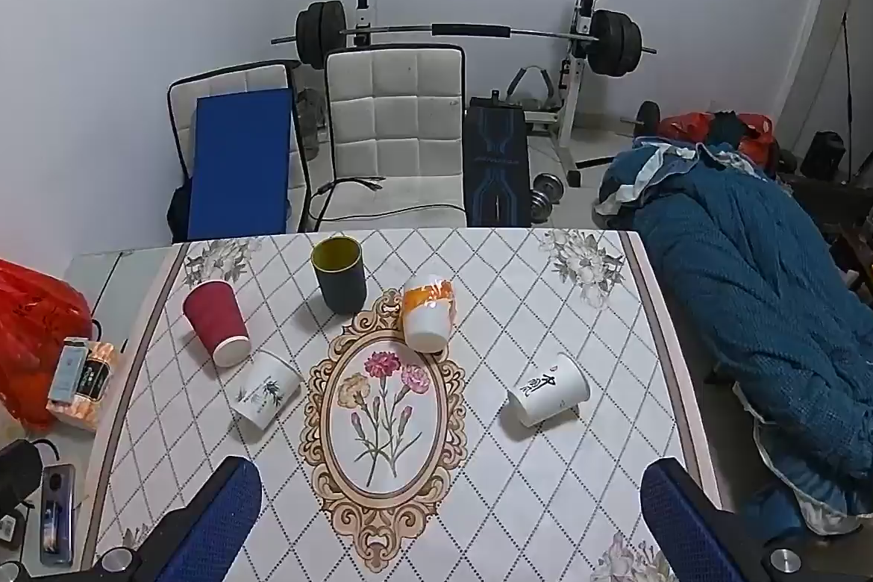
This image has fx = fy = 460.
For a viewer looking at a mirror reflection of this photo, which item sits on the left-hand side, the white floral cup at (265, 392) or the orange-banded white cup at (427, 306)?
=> the orange-banded white cup
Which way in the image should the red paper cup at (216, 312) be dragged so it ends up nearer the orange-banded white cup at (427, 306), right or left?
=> right
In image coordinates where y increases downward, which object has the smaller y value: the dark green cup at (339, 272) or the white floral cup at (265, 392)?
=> the dark green cup
